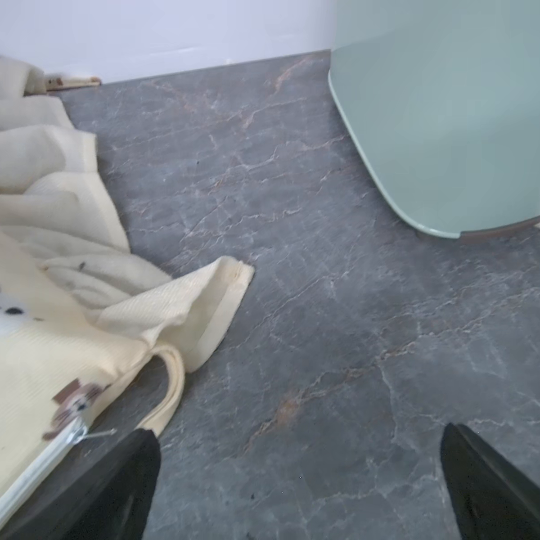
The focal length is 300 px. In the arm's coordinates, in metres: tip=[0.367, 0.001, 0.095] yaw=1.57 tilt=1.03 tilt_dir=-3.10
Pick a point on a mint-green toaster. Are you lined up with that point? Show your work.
Mint-green toaster: pixel (484, 116)
Spot straight below the gripper: (312, 456)
Gap right in the picture ~ 0.087 m
Gap up in the picture ~ 0.126 m
Picture right, in the arm's axes = (cos(yaw), sin(yaw)) = (cos(1.57), sin(1.57)) = (0.001, 1.000)
Picture up, in the arm's axes = (-sin(yaw), cos(yaw)) = (-1.000, 0.001)
Move = gap right * picture right + gap up * picture up = 0.087 * (0.001, 1.000) + 0.126 * (-1.000, 0.001) = (-0.126, 0.087) m
New position = tip + move = (0.367, 0.001) + (-0.126, 0.087) = (0.241, 0.088) m
Length of the move = sqrt((-0.126)**2 + 0.087**2) = 0.153 m
Lined up (within 0.02 m)? 0.153 >= 0.02, so no
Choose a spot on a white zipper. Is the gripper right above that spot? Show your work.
White zipper: pixel (30, 477)
Spot straight below the gripper: (312, 456)
Gap right in the picture ~ -0.120 m
Gap up in the picture ~ -0.010 m
Picture right, in the arm's axes = (cos(yaw), sin(yaw)) = (cos(1.57), sin(1.57)) = (0.001, 1.000)
Picture up, in the arm's axes = (-sin(yaw), cos(yaw)) = (-1.000, 0.001)
Move = gap right * picture right + gap up * picture up = -0.120 * (0.001, 1.000) + (-0.010) * (-1.000, 0.001) = (0.010, -0.120) m
New position = tip + move = (0.367, 0.001) + (0.010, -0.120) = (0.377, -0.119) m
Length of the move = sqrt(0.010**2 + (-0.120)**2) = 0.120 m
Lined up (within 0.02 m)? 0.120 >= 0.02, so no
